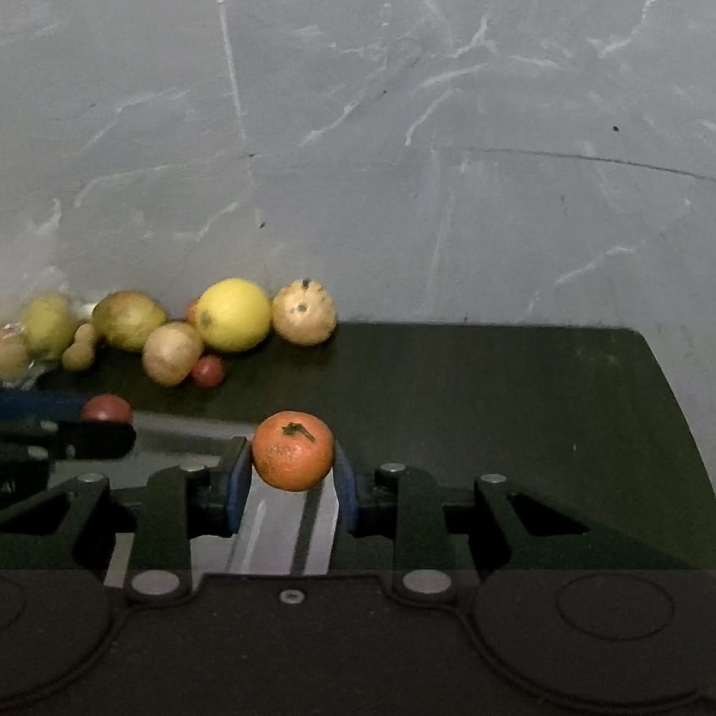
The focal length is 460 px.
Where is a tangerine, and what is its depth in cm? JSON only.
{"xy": [293, 451], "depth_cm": 12.7}
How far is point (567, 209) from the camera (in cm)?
28.0
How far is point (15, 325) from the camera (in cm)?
35.7
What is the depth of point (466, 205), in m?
0.300
